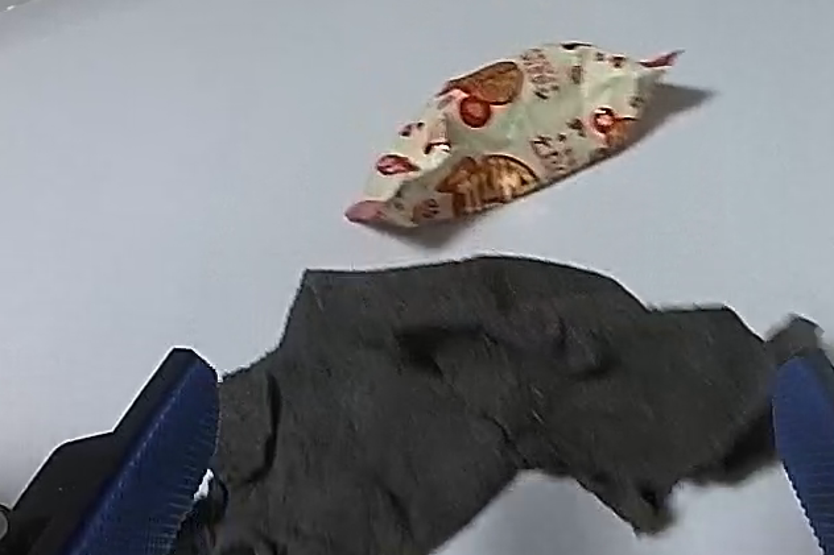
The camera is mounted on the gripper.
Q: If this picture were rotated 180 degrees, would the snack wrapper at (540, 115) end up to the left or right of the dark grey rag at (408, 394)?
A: Left
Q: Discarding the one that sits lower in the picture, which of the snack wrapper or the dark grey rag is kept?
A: The snack wrapper
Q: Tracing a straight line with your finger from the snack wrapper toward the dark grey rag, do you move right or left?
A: Left
